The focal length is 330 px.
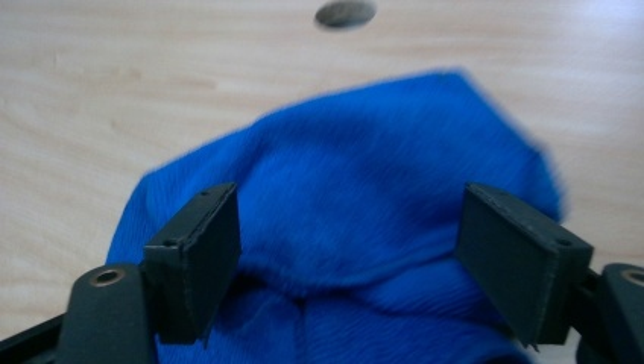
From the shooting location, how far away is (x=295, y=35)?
264 mm

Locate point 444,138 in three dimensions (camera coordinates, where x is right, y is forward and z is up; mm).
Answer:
(50, 135, 17)

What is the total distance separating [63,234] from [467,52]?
0.270 m

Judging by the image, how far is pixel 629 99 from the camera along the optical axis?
182 millimetres

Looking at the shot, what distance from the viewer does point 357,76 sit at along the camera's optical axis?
0.224 m

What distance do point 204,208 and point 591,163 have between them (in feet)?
0.596

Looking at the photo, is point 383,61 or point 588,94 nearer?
point 588,94

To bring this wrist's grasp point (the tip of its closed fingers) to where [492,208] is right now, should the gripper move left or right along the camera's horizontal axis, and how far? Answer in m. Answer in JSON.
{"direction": "right", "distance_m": 0.033}

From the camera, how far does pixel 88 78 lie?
266 millimetres

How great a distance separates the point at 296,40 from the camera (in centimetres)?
25.9

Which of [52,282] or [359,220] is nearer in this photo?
[359,220]

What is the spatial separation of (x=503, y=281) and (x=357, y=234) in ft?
0.173

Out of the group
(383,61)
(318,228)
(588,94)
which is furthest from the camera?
(383,61)

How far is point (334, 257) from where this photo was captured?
0.376 ft

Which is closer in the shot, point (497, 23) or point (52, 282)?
point (52, 282)

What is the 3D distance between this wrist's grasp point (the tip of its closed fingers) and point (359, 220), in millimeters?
16

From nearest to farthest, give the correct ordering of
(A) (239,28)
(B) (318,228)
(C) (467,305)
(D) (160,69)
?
(C) (467,305) → (B) (318,228) → (D) (160,69) → (A) (239,28)

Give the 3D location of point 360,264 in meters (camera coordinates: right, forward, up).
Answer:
(0.013, 0.112, -0.028)

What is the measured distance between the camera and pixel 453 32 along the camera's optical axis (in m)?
0.239

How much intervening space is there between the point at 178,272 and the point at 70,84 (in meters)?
0.283

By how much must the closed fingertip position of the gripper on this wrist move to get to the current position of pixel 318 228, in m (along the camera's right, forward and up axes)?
(-0.010, 0.012, -0.011)

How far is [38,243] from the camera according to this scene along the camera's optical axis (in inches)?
6.89

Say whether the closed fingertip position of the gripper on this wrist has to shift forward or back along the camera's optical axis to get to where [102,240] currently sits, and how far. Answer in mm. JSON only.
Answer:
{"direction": "forward", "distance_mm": 58}

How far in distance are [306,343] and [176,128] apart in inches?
6.73

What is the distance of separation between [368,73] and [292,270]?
0.518ft

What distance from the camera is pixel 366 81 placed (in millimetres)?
220

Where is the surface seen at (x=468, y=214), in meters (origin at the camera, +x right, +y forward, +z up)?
(0.041, 0.091, -0.009)
